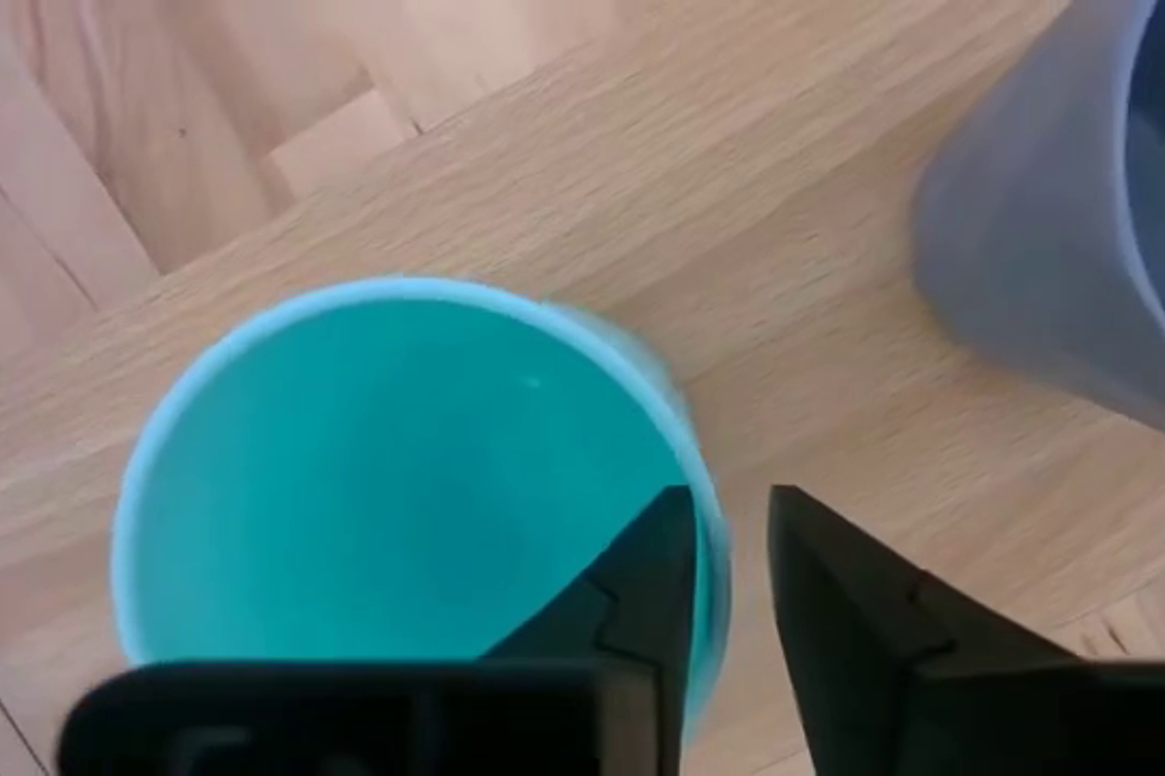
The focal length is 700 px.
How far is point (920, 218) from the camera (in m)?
0.17
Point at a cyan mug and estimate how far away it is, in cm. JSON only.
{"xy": [417, 440], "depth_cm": 16.3}
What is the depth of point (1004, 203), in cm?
11.4
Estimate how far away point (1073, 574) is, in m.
0.19
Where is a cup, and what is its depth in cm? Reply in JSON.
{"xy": [1127, 212], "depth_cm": 8.2}
